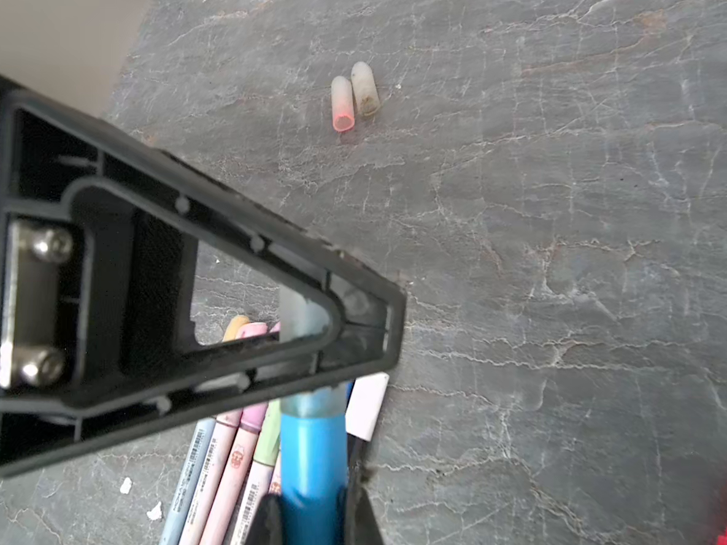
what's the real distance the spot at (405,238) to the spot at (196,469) approximately 6.8 inches
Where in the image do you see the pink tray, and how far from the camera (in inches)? no pink tray visible
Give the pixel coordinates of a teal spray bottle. no teal spray bottle in this image
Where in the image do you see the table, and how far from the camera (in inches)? (600,309), 8.1 inches
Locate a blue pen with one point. (313,443)
